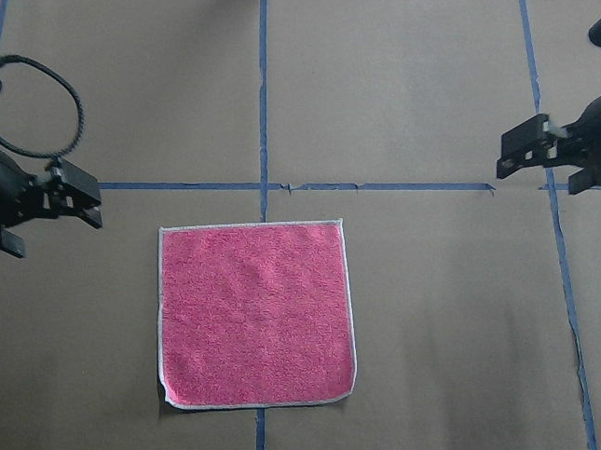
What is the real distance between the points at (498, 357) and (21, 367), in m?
0.593
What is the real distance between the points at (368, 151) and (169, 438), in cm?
47.3
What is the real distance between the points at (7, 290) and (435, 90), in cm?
65.7
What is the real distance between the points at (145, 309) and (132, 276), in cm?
5.1
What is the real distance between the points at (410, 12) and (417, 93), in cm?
14.8
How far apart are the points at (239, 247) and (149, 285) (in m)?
0.127
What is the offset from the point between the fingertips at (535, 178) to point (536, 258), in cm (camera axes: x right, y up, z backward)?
5.6, -8.8, -13.9
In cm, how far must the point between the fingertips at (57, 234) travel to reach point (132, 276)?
18.0
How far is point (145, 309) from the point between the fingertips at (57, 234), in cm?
18.5
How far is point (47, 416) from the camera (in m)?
0.788
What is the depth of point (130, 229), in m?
0.872
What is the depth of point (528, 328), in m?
0.827
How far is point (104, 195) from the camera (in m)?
0.892
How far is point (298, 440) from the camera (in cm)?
78.1
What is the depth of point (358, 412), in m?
0.791
